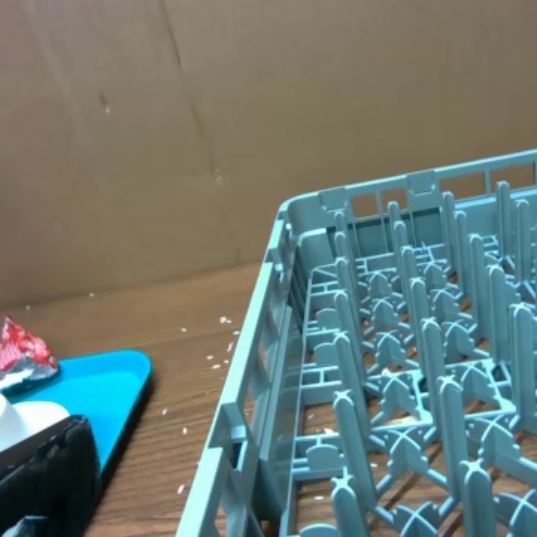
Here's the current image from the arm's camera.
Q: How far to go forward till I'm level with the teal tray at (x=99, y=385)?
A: About 11.5 inches
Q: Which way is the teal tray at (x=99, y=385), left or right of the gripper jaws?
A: Left
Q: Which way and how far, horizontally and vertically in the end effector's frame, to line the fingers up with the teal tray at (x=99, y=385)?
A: Left by 8.4 inches, down by 8.6 inches
